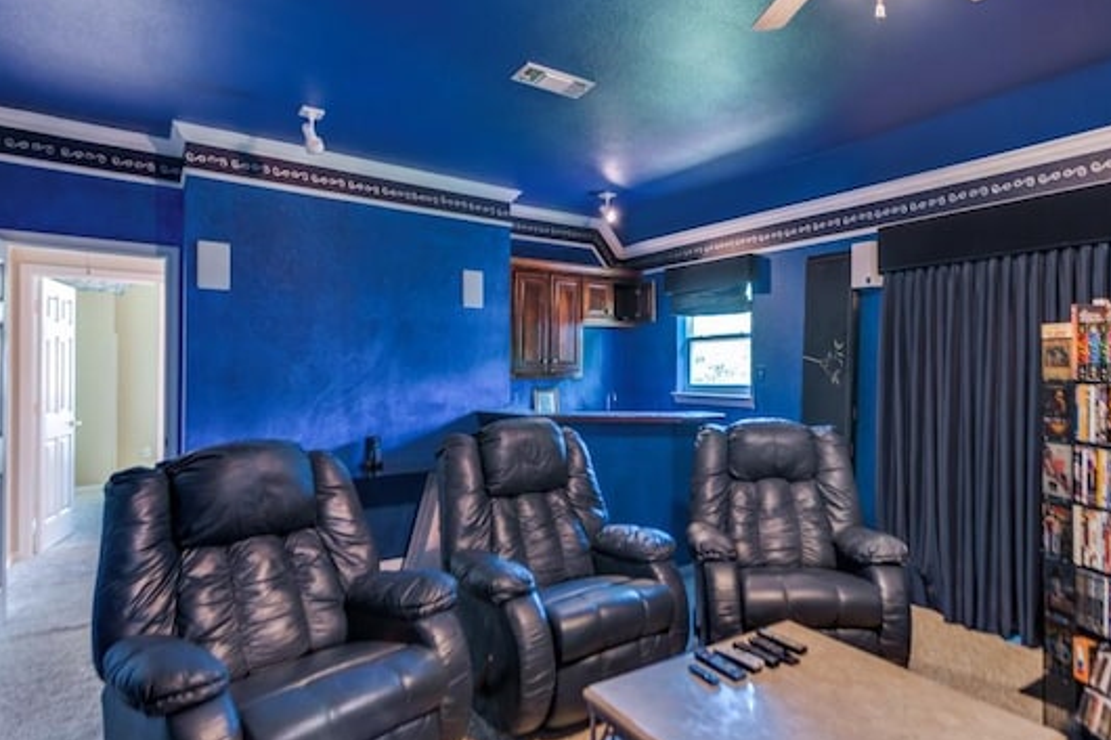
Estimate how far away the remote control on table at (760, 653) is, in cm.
216.3
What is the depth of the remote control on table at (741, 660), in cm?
211.0
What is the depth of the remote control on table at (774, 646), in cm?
218.4
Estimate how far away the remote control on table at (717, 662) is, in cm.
206.7
